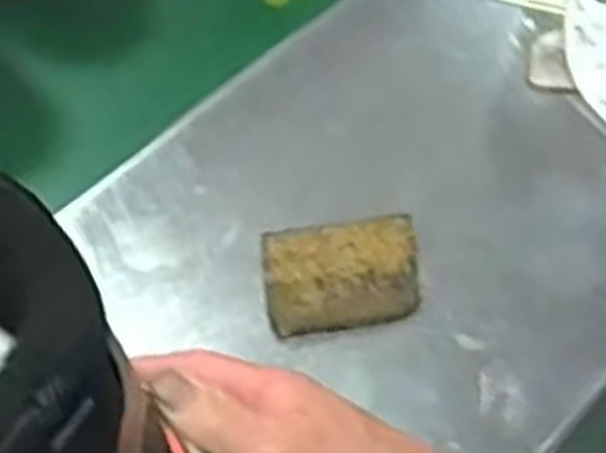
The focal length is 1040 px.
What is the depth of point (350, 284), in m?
0.47
